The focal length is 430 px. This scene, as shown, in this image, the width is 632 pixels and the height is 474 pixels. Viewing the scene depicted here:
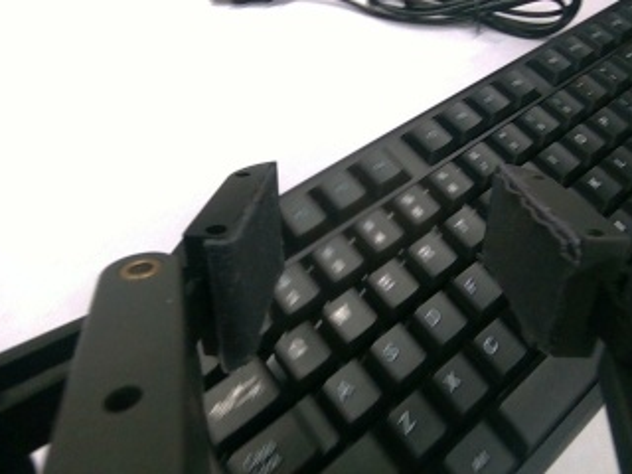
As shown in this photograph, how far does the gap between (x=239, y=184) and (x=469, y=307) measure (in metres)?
0.090

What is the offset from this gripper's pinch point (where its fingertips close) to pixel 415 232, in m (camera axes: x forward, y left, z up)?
(0.050, -0.022, -0.003)

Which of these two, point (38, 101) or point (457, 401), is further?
point (38, 101)

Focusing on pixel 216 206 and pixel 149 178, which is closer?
pixel 216 206

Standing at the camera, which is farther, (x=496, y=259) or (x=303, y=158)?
(x=303, y=158)

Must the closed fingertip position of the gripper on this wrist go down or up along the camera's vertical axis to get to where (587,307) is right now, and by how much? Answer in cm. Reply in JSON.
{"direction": "down", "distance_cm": 1.8}

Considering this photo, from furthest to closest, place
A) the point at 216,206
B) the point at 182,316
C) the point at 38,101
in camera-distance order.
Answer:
the point at 38,101, the point at 216,206, the point at 182,316

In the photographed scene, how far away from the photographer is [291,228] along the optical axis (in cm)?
15.6

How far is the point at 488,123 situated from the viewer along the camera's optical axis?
184mm

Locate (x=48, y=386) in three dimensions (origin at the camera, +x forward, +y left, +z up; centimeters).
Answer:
(6.9, 4.1, -2.3)

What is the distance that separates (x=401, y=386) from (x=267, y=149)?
4.78 inches

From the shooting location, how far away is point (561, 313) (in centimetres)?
7.8

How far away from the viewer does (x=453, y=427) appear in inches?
4.97

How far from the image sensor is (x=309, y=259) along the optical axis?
0.152 m

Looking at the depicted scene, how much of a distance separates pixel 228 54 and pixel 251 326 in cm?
19.0

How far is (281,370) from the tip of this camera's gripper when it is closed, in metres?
0.059

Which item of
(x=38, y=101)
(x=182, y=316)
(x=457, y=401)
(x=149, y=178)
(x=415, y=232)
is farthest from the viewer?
(x=38, y=101)

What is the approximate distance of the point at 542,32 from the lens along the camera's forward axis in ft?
0.793

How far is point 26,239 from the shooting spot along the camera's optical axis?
6.98 inches

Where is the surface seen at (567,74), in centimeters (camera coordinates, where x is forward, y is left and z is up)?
(19.9, -12.4, 8.0)

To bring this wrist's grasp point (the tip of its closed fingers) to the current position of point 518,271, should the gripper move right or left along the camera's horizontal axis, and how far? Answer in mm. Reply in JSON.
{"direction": "right", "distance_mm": 31}

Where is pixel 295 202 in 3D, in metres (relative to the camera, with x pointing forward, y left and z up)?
(0.162, 0.007, 0.013)

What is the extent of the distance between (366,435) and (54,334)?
0.086 meters

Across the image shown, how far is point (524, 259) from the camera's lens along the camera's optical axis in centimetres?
9.0

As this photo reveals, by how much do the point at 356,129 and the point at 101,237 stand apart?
12.1cm

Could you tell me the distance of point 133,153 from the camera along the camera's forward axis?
7.83 inches

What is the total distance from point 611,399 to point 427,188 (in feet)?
0.362
